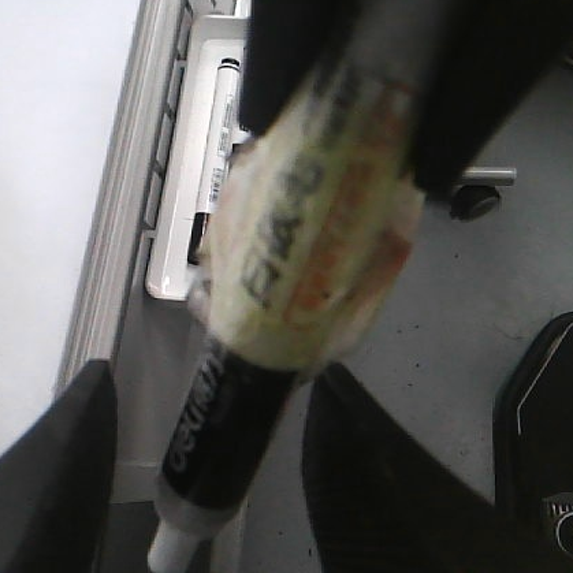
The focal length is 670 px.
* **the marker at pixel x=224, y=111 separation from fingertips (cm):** 33.8
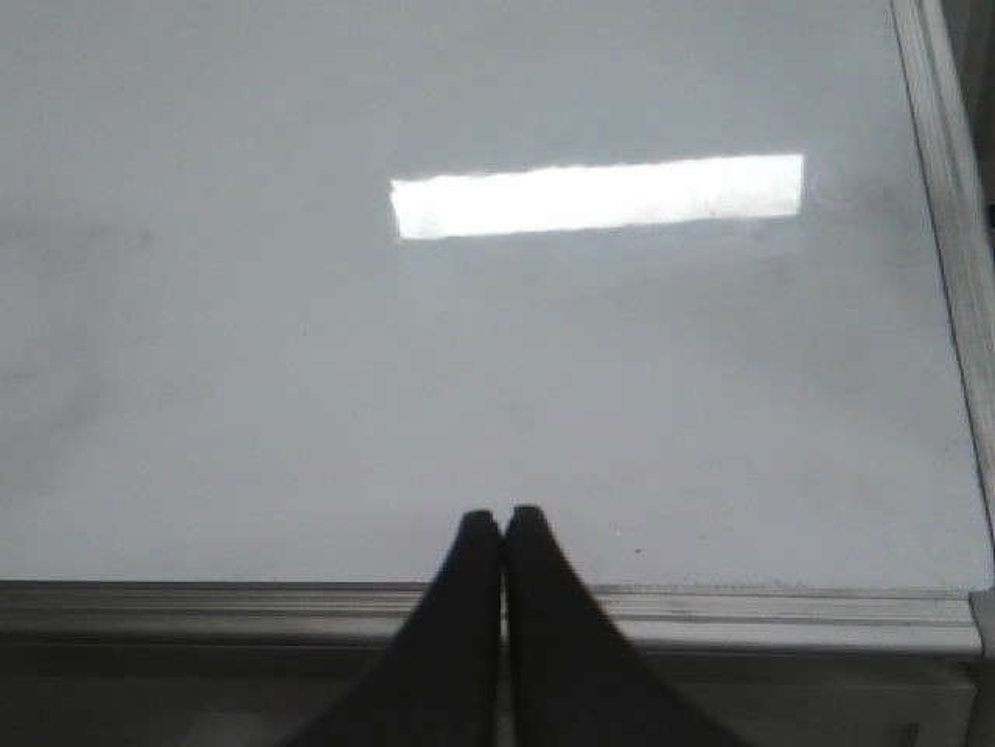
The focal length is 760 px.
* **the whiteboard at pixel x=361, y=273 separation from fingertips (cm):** 20.3
